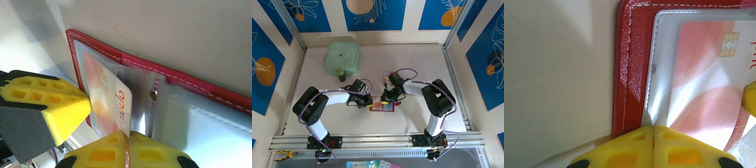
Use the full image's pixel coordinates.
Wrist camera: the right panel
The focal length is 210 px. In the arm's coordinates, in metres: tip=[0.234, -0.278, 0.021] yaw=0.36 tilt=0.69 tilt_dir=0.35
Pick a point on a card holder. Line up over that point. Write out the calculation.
Card holder: pixel (632, 64)
Going straight down, the gripper lands at: (647, 131)
Gap right in the image ≈ -0.009 m
Gap up in the image ≈ 0.040 m
Image right, in the arm's axes = (cos(yaw), sin(yaw)) = (cos(0.36), sin(0.36)) = (0.936, 0.352)
Image up, in the arm's axes = (-sin(yaw), cos(yaw)) = (-0.352, 0.936)
Move = gap right · image right + gap up · image up = -0.009 · (0.936, 0.352) + 0.040 · (-0.352, 0.936) = (-0.023, 0.034) m
Goal = tip + move = (0.234, -0.278) + (-0.023, 0.034) = (0.211, -0.244) m
Distance to move = √((-0.023)² + 0.034²) = 0.041 m
Lined up already (within 0.02 m)? 0.041 ≥ 0.02, so no
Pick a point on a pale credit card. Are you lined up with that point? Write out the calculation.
Pale credit card: pixel (714, 75)
Going straight down, the gripper lands at: (647, 131)
Gap right in the image ≈ 0.029 m
Gap up in the image ≈ 0.024 m
Image right, in the arm's axes = (cos(yaw), sin(yaw)) = (cos(0.36), sin(0.36)) = (0.936, 0.352)
Image up, in the arm's axes = (-sin(yaw), cos(yaw)) = (-0.352, 0.936)
Move = gap right · image right + gap up · image up = 0.029 · (0.936, 0.352) + 0.024 · (-0.352, 0.936) = (0.019, 0.033) m
Goal = tip + move = (0.234, -0.278) + (0.019, 0.033) = (0.253, -0.245) m
Distance to move = √(0.019² + 0.033²) = 0.038 m
Lined up (within 0.02 m)? 0.038 ≥ 0.02, so no
